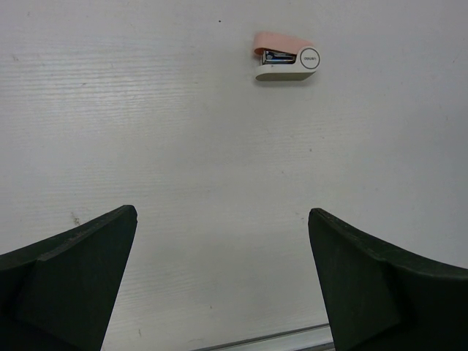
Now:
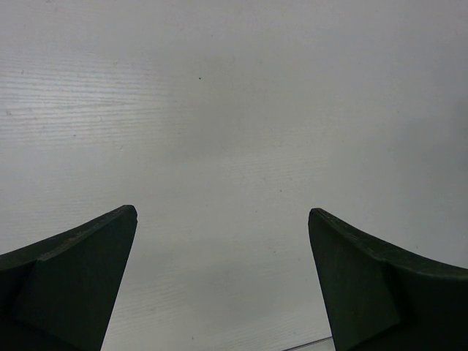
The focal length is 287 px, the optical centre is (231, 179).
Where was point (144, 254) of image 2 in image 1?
[158, 214]
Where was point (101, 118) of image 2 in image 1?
[112, 65]
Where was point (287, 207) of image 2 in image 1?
[317, 168]
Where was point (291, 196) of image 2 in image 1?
[322, 156]
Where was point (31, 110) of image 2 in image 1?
[38, 55]
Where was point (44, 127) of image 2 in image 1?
[52, 74]
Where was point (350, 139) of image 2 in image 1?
[393, 93]
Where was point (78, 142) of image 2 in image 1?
[88, 91]
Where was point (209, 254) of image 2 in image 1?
[229, 218]
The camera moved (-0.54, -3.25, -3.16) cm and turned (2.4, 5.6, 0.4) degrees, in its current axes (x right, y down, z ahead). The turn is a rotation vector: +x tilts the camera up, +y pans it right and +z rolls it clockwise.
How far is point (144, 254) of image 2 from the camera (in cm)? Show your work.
In image 1: (158, 214)
Lens distortion: small
Without the rotation = (158, 214) rotated by (-2.4, -5.6, -0.4) degrees = (127, 228)
Parallax in y = 228 - 254 = -26 px
Pixels from centre = 228 - 179 = 49 px
Depth = (focal length · move down - pixels from centre · move ahead) / parallax = (287 · (-3.25) - 49 · (-3.16)) / (-26) = (-932.75 - (-154.84)) / (-26) = -777.91 / (-26) = 29.9 cm
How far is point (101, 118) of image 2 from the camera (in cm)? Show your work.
In image 1: (112, 65)
Lens distortion: small
Without the rotation = (112, 65) rotated by (-2.4, -5.6, -0.4) degrees = (79, 75)
Parallax in y = 75 - 118 = -43 px
Pixels from centre = 75 - 179 = -104 px
Depth = (focal length · move down - pixels from centre · move ahead) / parallax = (287 · (-3.25) - (-104) · (-3.16)) / (-43) = (-932.75 - 328.64) / (-43) = -1261.39 / (-43) = 29.3 cm
